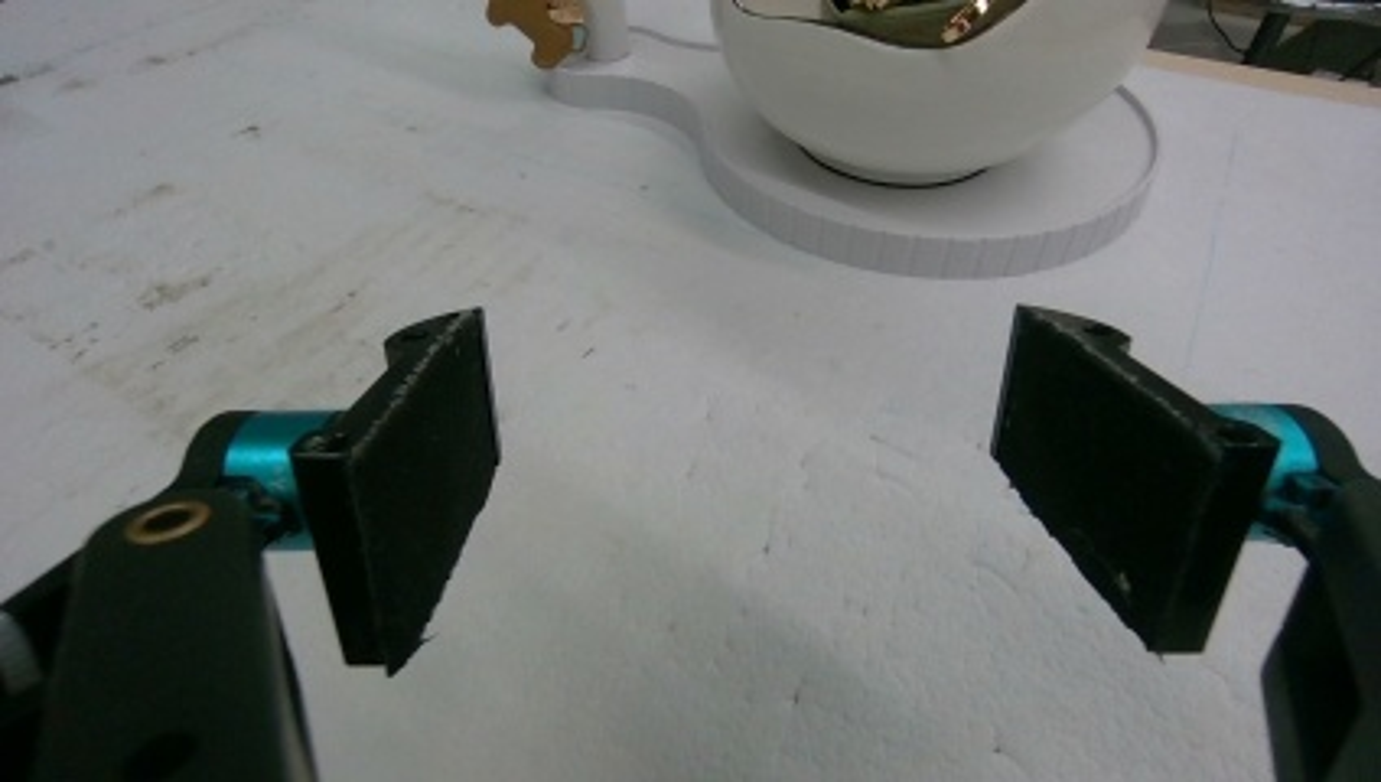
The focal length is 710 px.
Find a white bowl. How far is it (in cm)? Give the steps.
Location: (903, 115)
Edge pixels: (744, 92), (1109, 92)
Span in the image = 1109 - 744 = 365 px
Physical span: about 10.4 cm
Distance = focal length * physical span / span in the image = 710 * 10.4 / 365 = 20.2 cm
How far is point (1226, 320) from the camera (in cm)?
20.8
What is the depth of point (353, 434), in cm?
7.2
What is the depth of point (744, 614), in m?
0.15
